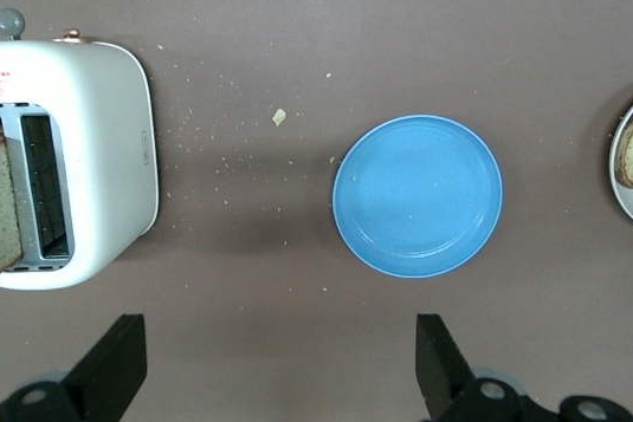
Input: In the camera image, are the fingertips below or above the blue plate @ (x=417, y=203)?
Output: Below.
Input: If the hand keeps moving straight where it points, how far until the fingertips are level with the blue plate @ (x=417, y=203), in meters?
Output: 0.391 m.
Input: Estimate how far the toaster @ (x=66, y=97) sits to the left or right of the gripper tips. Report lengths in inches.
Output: Left: 7.6 in.
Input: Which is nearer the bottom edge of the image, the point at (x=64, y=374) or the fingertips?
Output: The point at (x=64, y=374).
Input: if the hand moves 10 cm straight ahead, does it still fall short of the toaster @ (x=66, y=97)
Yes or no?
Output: Yes.
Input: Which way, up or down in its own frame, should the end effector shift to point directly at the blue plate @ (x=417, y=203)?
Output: Down.
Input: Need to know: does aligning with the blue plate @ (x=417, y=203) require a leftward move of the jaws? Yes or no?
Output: No.
